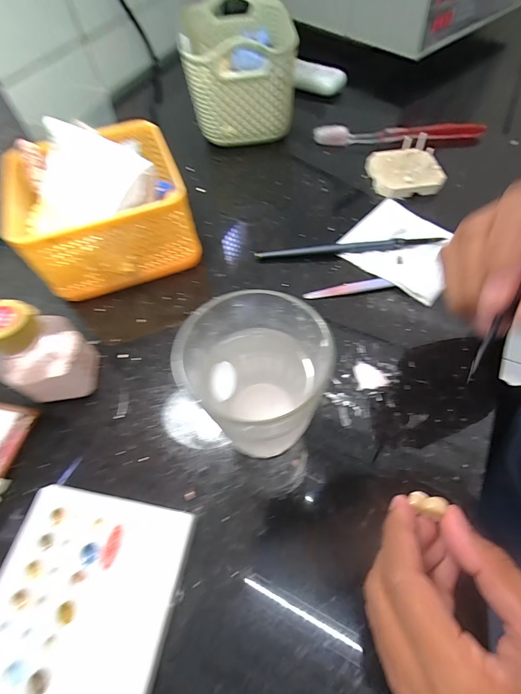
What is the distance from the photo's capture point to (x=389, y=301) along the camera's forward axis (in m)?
0.267

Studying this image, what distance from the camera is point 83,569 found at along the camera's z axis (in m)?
0.165

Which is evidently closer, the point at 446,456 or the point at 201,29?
the point at 446,456

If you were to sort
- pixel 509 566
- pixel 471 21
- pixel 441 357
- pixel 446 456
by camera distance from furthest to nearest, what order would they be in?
pixel 471 21 > pixel 441 357 > pixel 446 456 > pixel 509 566

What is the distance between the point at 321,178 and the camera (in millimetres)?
361

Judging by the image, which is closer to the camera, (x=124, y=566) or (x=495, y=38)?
(x=124, y=566)

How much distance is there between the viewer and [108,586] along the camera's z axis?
0.525ft

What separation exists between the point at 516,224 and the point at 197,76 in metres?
0.348

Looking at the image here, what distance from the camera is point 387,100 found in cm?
53.7

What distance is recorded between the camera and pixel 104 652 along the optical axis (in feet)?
0.485

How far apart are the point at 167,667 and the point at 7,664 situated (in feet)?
0.249

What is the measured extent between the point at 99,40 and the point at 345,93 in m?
0.367

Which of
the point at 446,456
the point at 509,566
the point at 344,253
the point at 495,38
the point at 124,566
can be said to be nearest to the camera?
the point at 509,566

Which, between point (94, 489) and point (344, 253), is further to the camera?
point (344, 253)

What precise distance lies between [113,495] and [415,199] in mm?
380

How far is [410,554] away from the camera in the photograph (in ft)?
0.426

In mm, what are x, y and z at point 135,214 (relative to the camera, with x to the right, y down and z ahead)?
(-90, -94, 245)

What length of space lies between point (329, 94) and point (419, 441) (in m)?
0.543

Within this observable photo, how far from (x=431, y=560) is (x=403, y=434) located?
73mm

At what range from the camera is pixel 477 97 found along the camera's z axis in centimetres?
66.9

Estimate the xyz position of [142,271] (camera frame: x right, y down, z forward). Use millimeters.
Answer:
(-101, -63, 286)

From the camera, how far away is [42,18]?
1.584ft

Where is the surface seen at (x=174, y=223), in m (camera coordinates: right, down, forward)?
(-0.067, -0.095, 0.264)
